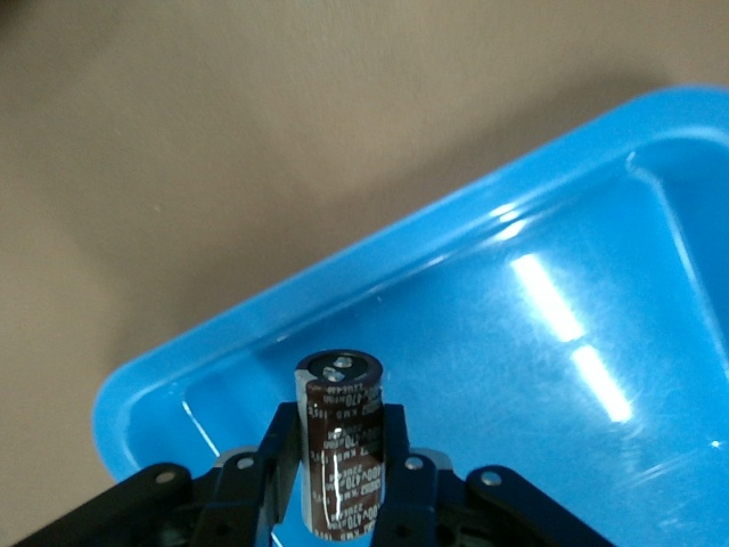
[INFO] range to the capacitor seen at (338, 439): 5.5 inches
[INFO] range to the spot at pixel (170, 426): 7.3 inches
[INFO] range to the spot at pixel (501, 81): 6.1 inches
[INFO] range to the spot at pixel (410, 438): 7.6 inches
